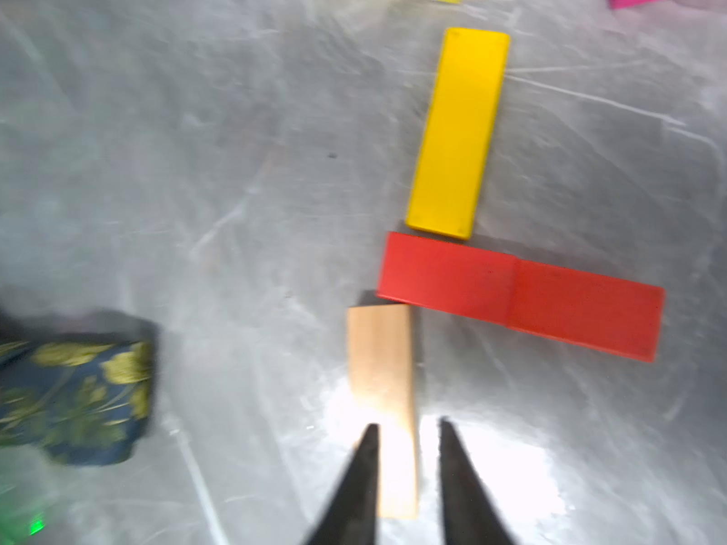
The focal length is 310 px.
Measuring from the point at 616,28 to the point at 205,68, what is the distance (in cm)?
22.3

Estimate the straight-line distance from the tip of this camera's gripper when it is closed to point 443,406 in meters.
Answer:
0.06

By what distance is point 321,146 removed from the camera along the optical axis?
171 mm

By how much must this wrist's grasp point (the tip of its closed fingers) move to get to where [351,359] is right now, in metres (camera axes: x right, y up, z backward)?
(-0.016, 0.011, -0.052)

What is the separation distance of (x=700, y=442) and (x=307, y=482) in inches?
7.21

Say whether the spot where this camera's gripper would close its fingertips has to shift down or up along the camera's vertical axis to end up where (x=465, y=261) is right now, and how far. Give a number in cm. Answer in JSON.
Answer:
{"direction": "up", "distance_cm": 5.4}

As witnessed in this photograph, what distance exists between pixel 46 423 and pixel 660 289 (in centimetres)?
29.6

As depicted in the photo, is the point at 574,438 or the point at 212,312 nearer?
the point at 574,438

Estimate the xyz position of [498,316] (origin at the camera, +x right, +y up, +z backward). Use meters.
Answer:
(0.060, -0.018, -0.129)

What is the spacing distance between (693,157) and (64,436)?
0.33 meters

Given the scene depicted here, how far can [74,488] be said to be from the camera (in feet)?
0.66

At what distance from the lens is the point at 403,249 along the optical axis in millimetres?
141

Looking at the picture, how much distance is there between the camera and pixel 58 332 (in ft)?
0.69

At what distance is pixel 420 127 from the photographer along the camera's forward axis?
156 millimetres

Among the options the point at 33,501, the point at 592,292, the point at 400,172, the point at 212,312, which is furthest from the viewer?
the point at 33,501

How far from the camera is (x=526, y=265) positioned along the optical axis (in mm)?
126

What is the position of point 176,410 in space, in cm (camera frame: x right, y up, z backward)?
(-10.4, -7.3, -18.7)

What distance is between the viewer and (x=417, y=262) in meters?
0.14

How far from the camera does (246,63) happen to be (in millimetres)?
185

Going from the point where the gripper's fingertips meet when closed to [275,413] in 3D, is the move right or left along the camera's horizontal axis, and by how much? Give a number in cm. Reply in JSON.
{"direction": "left", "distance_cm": 5.7}

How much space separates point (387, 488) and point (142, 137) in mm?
232

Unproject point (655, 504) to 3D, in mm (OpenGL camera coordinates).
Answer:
(128, -95, -122)

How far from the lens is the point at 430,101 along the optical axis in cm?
15.5

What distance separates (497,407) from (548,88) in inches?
5.79

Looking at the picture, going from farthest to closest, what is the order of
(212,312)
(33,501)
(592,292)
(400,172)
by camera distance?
(33,501) > (212,312) > (400,172) > (592,292)

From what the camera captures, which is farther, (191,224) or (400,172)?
(191,224)

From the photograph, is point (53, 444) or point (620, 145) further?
point (53, 444)
